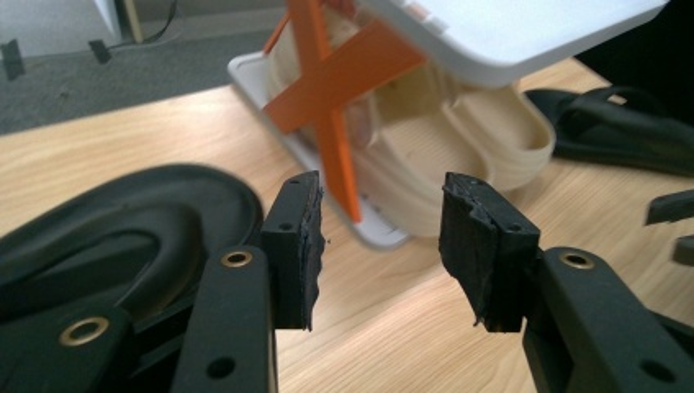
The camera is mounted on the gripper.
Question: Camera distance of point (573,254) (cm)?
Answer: Maybe 7.1 cm.

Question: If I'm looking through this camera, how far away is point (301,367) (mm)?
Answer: Somewhere near 222 mm.

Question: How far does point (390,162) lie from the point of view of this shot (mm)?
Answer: Depth: 262 mm.

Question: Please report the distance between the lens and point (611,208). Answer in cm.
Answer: 37.4 cm.

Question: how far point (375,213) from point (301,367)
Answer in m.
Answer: approx 0.128 m

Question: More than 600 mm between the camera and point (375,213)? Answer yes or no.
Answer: no

